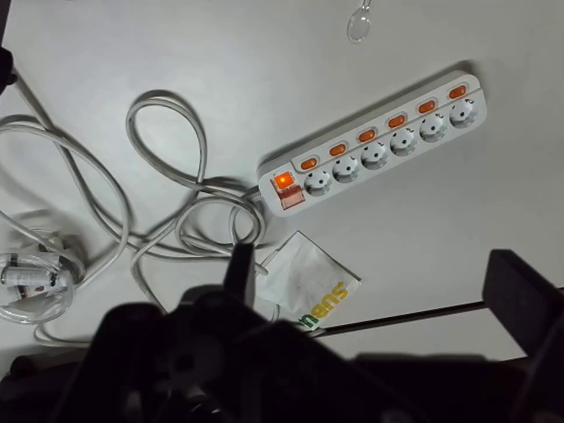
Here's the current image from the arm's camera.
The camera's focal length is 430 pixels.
From the lens, point <74, 237> is about 628 millimeters away.
From the lens, the glowing main switch @ <283, 180> is about 585 millimeters away.
From the lens, point <347, 50> is about 545 millimeters away.
From the lens, point <342, 39> is about 538 millimeters away.
From the lens, the desk @ <548, 177> is about 677 millimeters away.
From the lens, point <495, 43> is about 563 millimeters away.
Relative to the camera, point <399, 386> sits at a depth of 87 millimeters.
